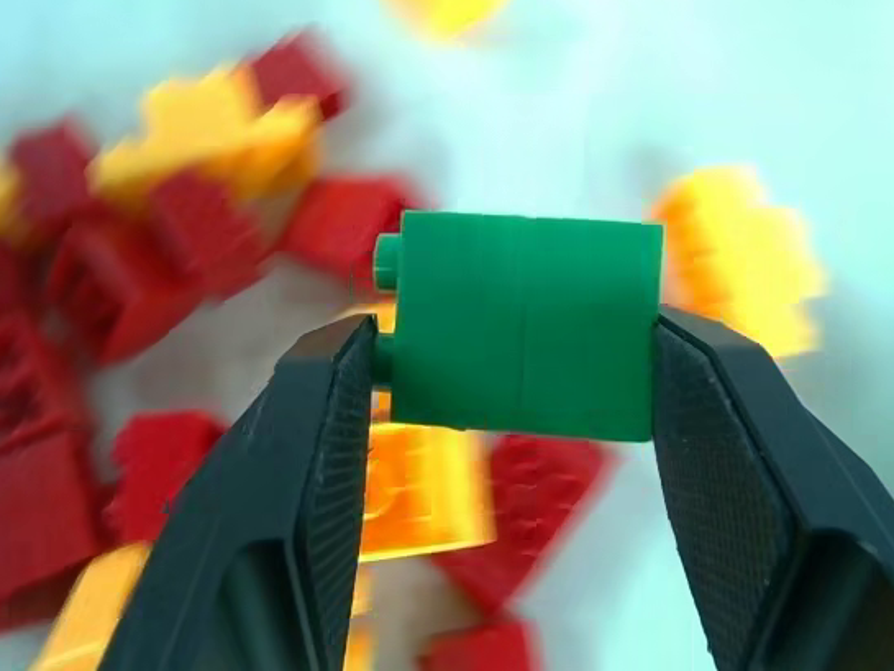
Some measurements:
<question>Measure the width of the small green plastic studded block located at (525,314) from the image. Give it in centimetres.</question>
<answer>3.7 centimetres</answer>
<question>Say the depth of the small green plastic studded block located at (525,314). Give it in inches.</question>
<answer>3.7 inches</answer>
